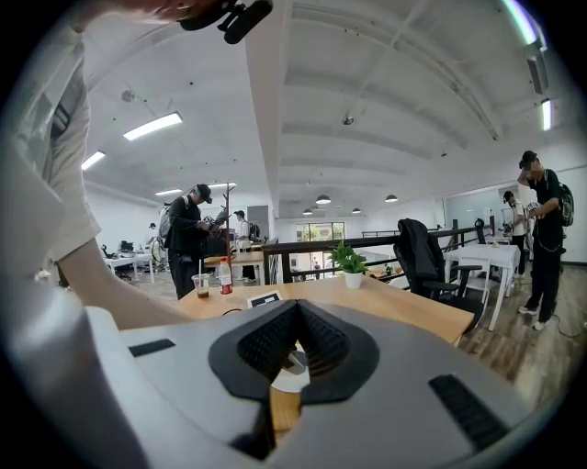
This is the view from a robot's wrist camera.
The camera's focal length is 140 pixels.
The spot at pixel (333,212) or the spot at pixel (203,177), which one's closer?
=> The spot at pixel (203,177).
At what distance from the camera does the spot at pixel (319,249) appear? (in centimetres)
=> 107 centimeters.
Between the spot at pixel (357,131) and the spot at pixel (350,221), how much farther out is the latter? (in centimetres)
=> 421 centimeters.
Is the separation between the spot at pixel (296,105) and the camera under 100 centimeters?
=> No.
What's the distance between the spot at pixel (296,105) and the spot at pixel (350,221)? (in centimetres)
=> 607 centimeters.
